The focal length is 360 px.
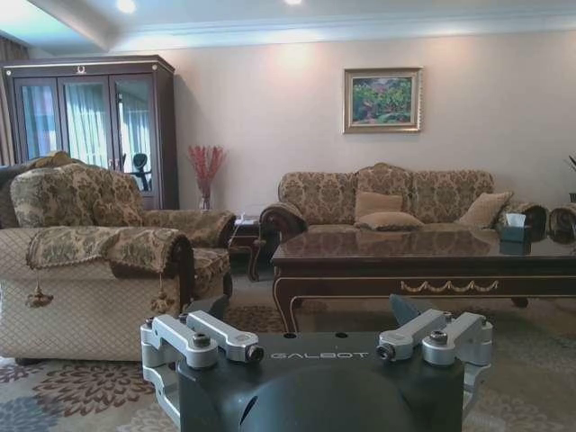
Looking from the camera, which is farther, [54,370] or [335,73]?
[335,73]

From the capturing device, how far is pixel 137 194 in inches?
95.62

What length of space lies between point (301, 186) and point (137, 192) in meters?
1.613

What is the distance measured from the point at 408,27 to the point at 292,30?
1182 millimetres

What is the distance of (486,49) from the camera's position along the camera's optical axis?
357.4 centimetres

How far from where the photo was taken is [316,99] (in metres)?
3.740

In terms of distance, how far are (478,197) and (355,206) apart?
46.38 inches

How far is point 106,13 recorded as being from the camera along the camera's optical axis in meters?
3.472

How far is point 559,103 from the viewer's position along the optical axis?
3.570 m

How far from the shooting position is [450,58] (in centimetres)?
360.6

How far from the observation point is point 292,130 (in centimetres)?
379.0

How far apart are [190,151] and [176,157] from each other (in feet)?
1.044

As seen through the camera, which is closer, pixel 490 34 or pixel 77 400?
pixel 77 400

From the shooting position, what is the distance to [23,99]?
3.560m

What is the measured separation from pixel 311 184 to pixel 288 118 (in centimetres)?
81.2

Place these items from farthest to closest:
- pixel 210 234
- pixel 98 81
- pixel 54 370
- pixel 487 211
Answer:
pixel 98 81
pixel 487 211
pixel 210 234
pixel 54 370

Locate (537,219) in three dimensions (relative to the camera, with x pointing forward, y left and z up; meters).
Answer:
(2.785, -1.973, 0.011)

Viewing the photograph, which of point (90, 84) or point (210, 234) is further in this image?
point (90, 84)

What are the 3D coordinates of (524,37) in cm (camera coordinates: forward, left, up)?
(353.9, -237.1, 184.7)

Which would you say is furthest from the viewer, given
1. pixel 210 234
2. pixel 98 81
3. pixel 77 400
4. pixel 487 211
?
pixel 98 81

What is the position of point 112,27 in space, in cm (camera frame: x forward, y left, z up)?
(375.3, 188.9, 206.3)

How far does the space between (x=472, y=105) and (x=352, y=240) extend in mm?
2493

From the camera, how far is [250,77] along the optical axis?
3763 millimetres
